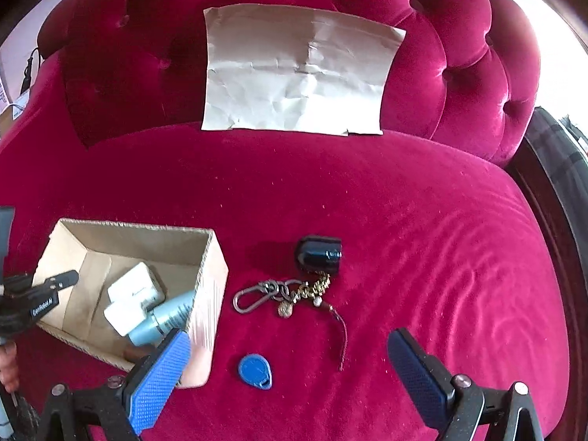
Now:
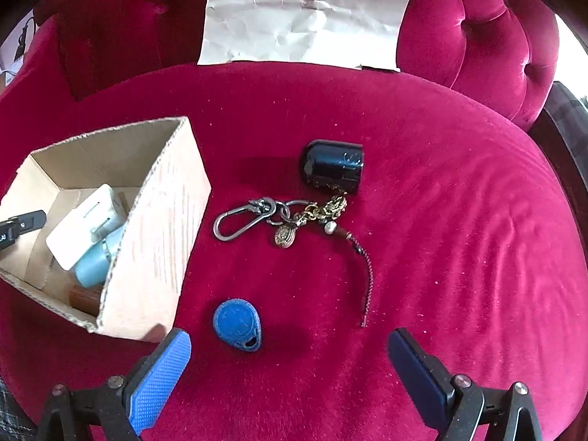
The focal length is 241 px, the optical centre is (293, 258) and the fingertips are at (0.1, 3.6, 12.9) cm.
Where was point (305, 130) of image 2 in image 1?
[298, 213]
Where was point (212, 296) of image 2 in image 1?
[235, 352]
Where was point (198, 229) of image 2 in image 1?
[222, 304]
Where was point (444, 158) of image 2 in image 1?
[415, 226]
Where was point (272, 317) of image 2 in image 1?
[279, 366]
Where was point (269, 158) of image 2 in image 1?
[271, 243]
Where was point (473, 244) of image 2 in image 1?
[432, 301]
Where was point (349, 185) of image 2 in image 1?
[331, 271]
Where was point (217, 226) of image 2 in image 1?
[236, 302]
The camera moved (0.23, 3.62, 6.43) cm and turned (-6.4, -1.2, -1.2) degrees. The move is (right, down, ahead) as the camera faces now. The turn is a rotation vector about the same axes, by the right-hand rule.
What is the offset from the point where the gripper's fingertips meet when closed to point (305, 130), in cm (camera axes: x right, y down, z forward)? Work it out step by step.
Match in image 1: (298, 213)
Lens distortion: too large to triangulate
Estimated depth ≈ 19.3 cm
Right of the camera ≈ 1.1 cm
Down from the camera ≈ -11.3 cm
Offset = (right, down, depth) - fingertips = (1.1, -11.3, 19.3) - (0.1, 3.6, 12.9) = (1.0, -14.9, 6.4) cm
Would closing now pinch that exact spot? no
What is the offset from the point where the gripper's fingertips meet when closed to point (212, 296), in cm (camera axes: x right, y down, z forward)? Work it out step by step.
Match in image 1: (235, 352)
Lens distortion: small
Corrected for the turn = (235, 352) rotated by (6.4, 1.2, 1.2) degrees = (241, 321)
Parallax in x = 241 - 212 = 29 px
Pixels from centre = 241 - 293 = -52 px
Depth = (focal length · move right - pixels from centre · move ahead) / parallax = (241 · 0.23 - (-52) · 6.43) / 29 = (55.43 - (-334.36)) / 29 = 389.79 / 29 = 13.4 cm
Right of the camera ≈ -4.8 cm
Down from the camera ≈ 2.2 cm
Offset = (right, down, depth) - fingertips = (-4.8, 2.2, 13.4) - (0.1, 3.6, 12.9) = (-4.9, -1.4, 0.5) cm
Would closing now pinch that exact spot? maybe
